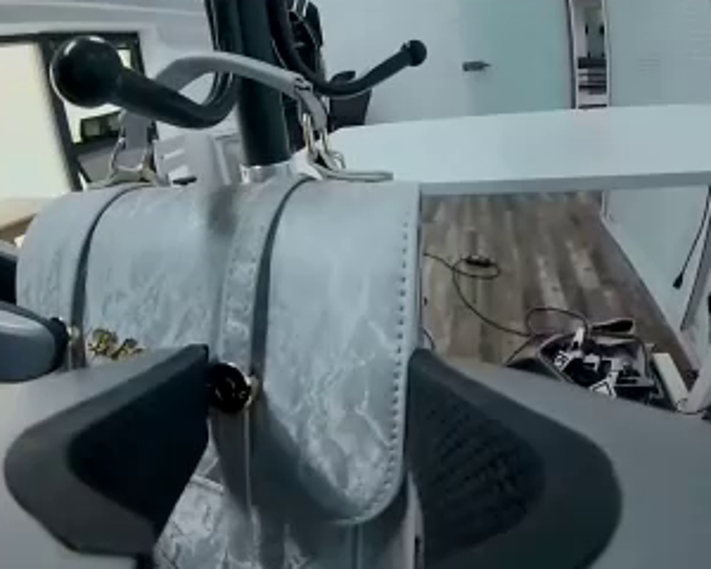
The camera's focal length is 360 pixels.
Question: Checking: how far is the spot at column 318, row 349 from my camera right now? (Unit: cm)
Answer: 9.4 cm.

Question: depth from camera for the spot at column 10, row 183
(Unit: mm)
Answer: 1672 mm.

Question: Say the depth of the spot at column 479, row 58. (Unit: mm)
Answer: 2425 mm.

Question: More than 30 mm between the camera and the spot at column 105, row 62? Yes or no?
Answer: Yes.

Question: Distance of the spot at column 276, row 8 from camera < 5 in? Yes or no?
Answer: No.

